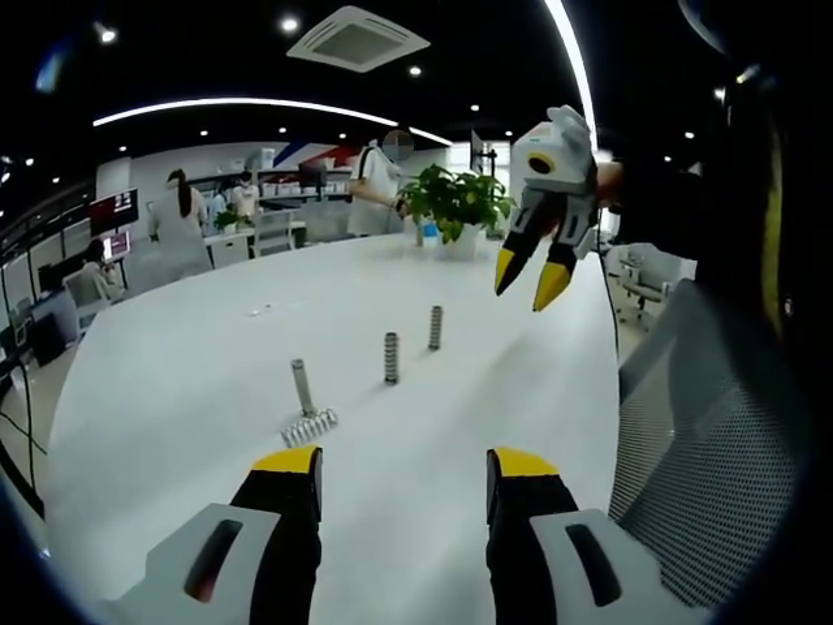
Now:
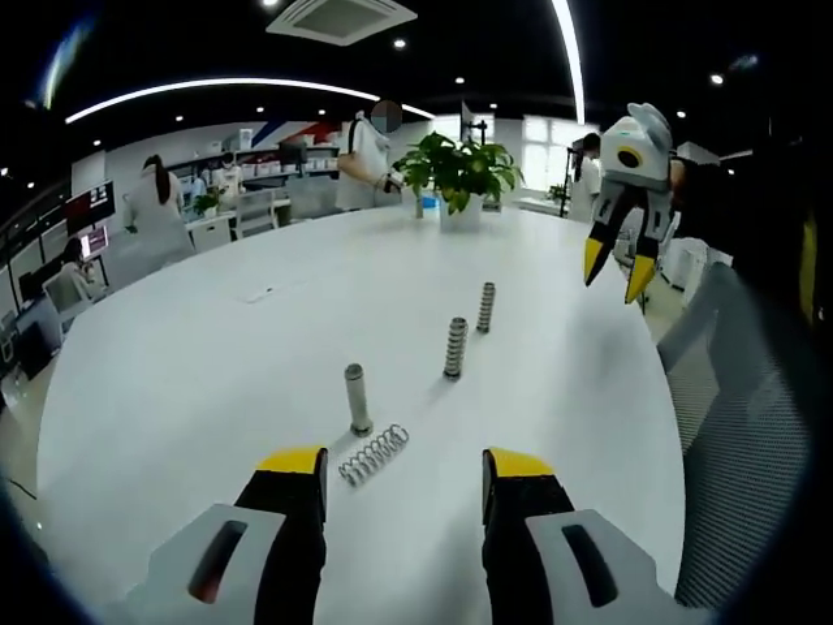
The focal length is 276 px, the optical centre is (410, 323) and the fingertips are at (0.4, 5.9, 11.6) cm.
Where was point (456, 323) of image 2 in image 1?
[389, 336]
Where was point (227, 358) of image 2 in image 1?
[228, 356]
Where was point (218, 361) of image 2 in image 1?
[220, 358]
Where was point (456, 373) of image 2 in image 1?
[393, 378]
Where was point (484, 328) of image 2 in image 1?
[435, 345]
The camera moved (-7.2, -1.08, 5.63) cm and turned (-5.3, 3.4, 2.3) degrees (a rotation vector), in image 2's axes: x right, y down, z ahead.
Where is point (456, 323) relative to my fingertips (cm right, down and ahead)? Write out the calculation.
In image 1: (389, 336)
Lens distortion: small
Without the rotation = (389, 336) rotated by (5.3, -3.4, -2.3) degrees = (372, 312)
Shift in x = 372 - 456 = -84 px
Pixels from centre = 372 - 410 = -38 px
Depth = (focal length * move right - pixels from centre * move ahead) / shift = (276 * (-7.2) - (-38) * 5.63) / (-84) = (-1987.2 - (-213.94)) / (-84) = -1773.26 / (-84) = 21.1 cm
Right of the camera = (x - centre x) * depth / focal length = (456 - 410) * 21.1 / 276 = 3.5 cm
Down from the camera = (y - centre y) * depth / focal length = (323 - 323) * 21.1 / 276 = 0.0 cm
From the fingertips = (right, down, depth) - fingertips = (3.5, 0.0, 21.1) - (0.4, 5.9, 11.6) = (3.1, -5.9, 9.5) cm
Would closing now pinch that exact spot? no
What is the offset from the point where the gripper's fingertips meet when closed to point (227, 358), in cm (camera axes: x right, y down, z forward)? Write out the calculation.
In image 1: (228, 356)
Lens distortion: too large to triangulate
Depth by eye: about 25.3 cm
Right of the camera: about -20.1 cm
Down from the camera: about 3.9 cm
From the fingertips = (right, down, depth) - fingertips = (-20.1, 3.9, 25.3) - (0.4, 5.9, 11.6) = (-20.5, -2.0, 13.7) cm
Would closing now pinch that exact spot? no
